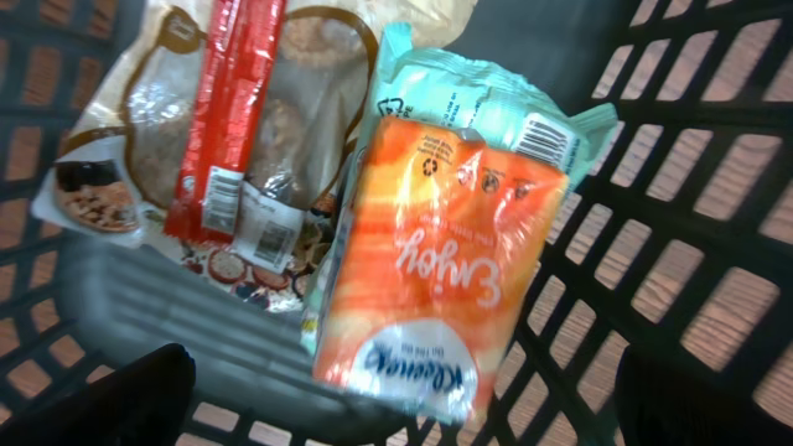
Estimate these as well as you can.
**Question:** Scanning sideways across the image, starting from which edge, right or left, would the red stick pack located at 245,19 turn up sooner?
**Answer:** left

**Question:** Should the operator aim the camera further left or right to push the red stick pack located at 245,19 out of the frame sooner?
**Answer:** right

